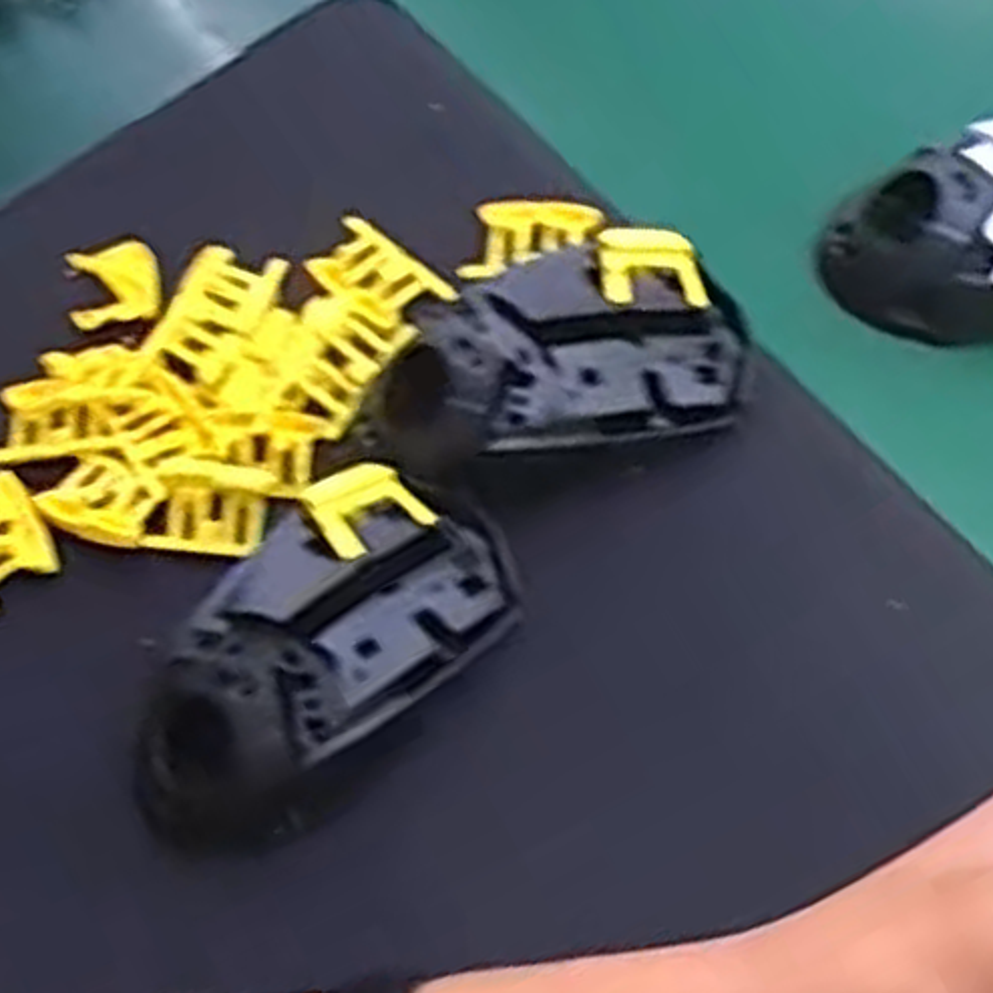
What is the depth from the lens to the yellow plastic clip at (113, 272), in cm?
46.6
